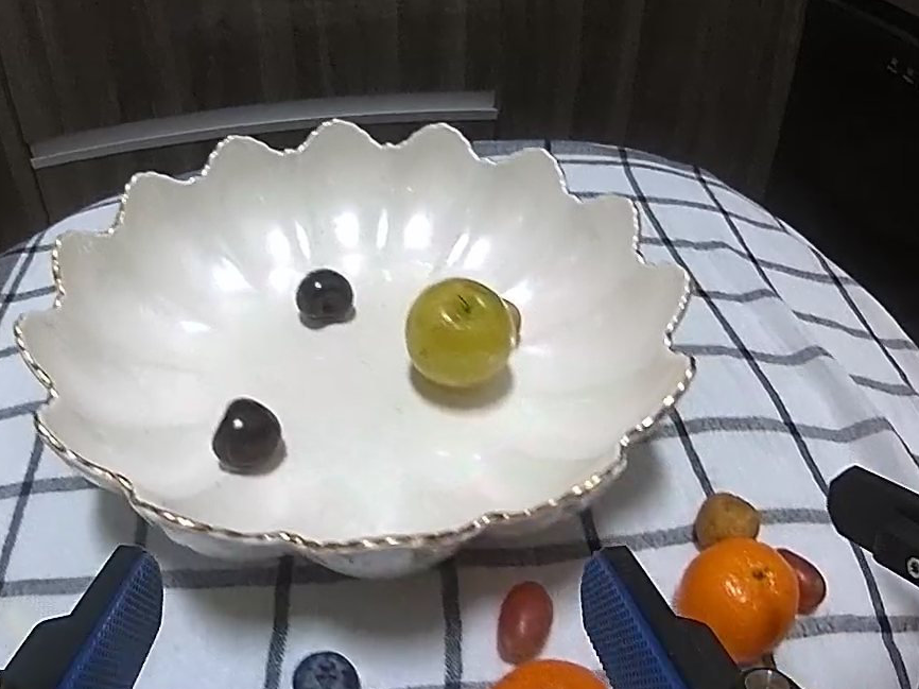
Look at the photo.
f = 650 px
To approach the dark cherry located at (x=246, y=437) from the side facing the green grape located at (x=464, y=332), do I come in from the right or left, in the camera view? right
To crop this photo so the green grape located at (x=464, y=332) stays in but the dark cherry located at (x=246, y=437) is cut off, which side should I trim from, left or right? left
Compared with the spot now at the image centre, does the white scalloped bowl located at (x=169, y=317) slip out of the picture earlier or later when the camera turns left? later
